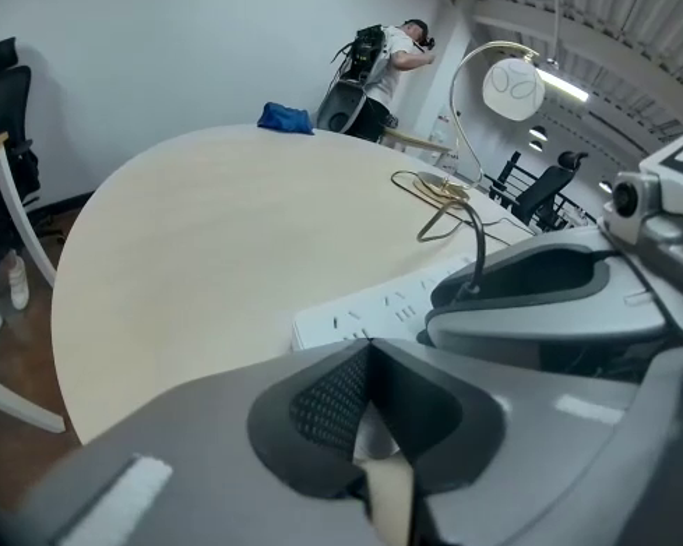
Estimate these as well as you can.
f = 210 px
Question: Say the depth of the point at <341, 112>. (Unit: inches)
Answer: 44.4 inches

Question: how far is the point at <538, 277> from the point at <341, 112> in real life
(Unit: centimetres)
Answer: 146.8 centimetres

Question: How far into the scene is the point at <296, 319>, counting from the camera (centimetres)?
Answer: 11.7 centimetres

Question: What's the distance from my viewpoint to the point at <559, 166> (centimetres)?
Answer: 88.3 centimetres

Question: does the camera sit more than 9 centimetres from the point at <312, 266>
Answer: yes

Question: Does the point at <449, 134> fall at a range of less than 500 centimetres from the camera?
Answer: yes

